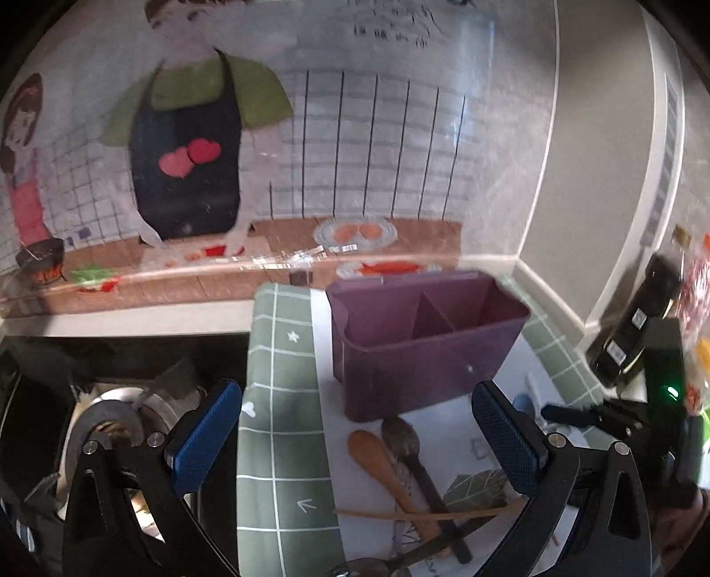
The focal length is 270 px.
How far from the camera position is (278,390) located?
256mm

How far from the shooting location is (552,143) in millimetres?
308

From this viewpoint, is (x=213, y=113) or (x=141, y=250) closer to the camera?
(x=213, y=113)

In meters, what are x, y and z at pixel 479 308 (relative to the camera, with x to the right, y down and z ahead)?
(0.141, 0.009, 0.292)

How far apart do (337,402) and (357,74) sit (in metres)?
0.365

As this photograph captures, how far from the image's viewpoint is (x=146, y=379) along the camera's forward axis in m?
0.239

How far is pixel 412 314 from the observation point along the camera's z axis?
27.7 cm

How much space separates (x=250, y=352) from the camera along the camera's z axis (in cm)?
28.4

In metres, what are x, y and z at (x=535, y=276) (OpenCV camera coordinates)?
(0.314, -0.041, 0.405)

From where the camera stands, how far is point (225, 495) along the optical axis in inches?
6.51

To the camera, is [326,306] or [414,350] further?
[326,306]

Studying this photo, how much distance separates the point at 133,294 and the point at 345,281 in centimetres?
35.1

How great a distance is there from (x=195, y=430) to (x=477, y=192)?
424mm

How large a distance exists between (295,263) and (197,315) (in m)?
0.162

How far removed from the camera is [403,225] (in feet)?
1.224

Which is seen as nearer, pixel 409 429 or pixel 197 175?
pixel 409 429

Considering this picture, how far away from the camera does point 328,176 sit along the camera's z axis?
0.312 m

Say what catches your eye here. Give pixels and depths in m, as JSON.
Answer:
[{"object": "desk", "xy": [133, 320], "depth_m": 0.317}, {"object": "green-checked white cloth", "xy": [284, 426], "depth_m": 0.229}]
